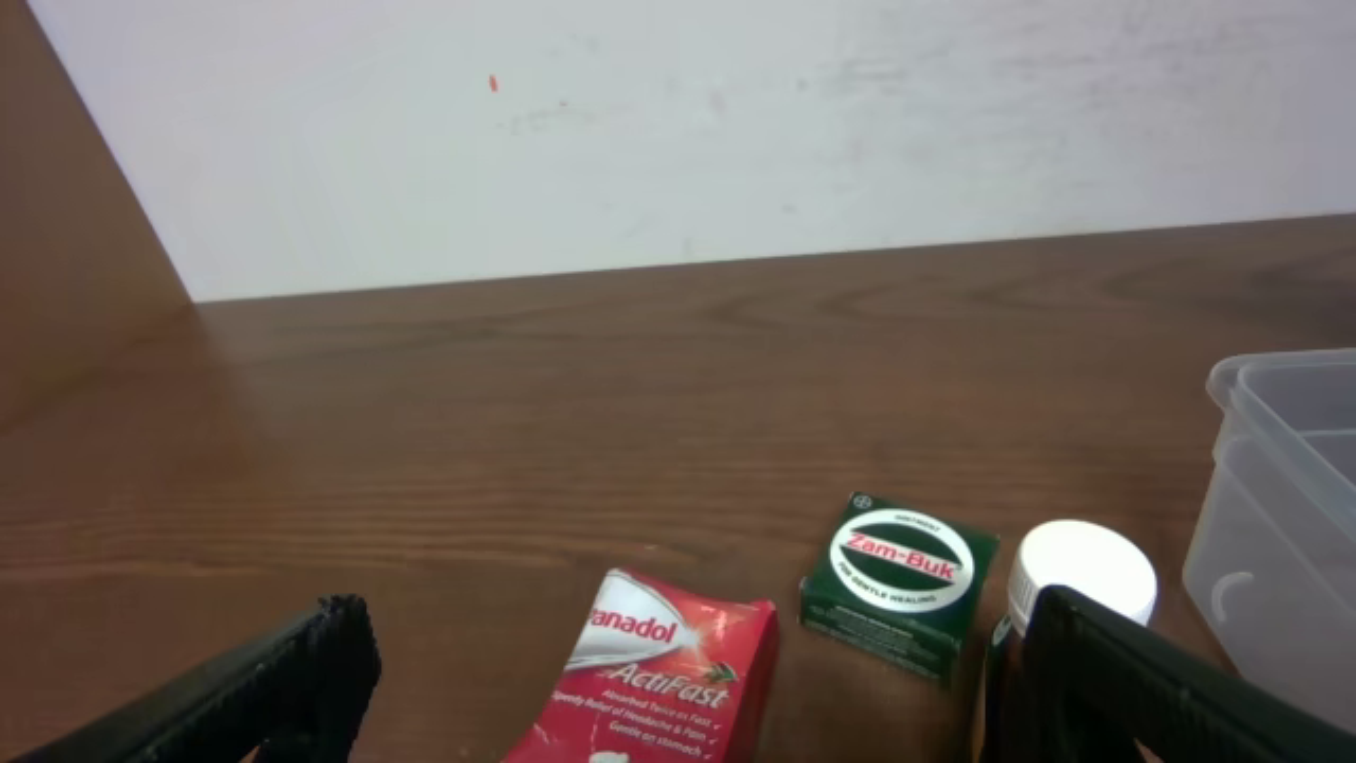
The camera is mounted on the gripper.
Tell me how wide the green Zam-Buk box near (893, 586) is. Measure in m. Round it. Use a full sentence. The width across the green Zam-Buk box near (893, 586) works out to 0.06 m.
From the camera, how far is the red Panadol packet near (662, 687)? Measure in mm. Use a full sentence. The depth of the red Panadol packet near (662, 687) is 229 mm.
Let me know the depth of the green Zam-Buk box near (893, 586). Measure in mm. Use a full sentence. In camera coordinates, the green Zam-Buk box near (893, 586) has a depth of 267 mm.
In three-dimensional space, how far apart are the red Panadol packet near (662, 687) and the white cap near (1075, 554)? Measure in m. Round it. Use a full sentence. The distance from the red Panadol packet near (662, 687) to the white cap near (1075, 554) is 0.13 m.
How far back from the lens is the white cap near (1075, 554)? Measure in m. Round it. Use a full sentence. The white cap near (1075, 554) appears at a camera distance of 0.17 m.
